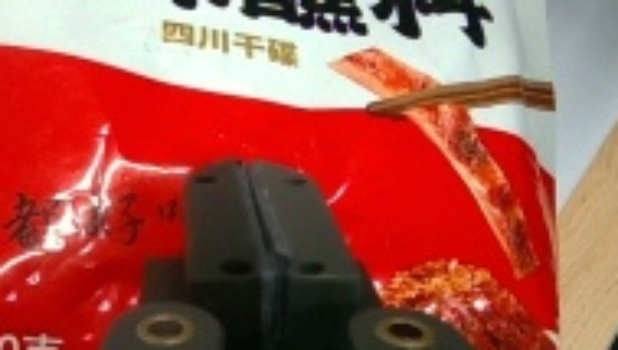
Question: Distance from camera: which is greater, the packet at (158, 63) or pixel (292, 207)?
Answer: The packet at (158, 63)

